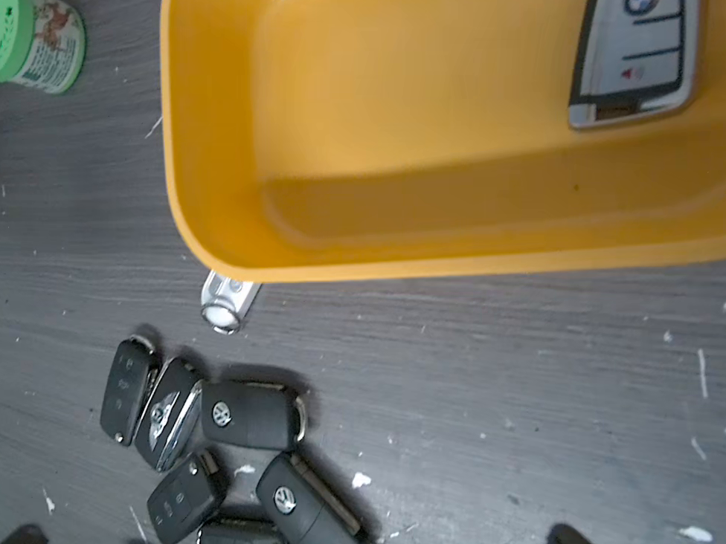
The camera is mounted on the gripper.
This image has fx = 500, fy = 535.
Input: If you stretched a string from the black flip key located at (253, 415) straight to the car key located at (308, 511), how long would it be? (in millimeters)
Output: That's roughly 55 millimeters.
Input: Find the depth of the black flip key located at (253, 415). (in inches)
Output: The black flip key located at (253, 415) sits about 11.1 inches away.
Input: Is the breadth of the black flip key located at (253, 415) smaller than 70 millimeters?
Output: Yes
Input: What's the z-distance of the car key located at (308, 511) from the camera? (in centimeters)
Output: That's 26.0 centimeters.
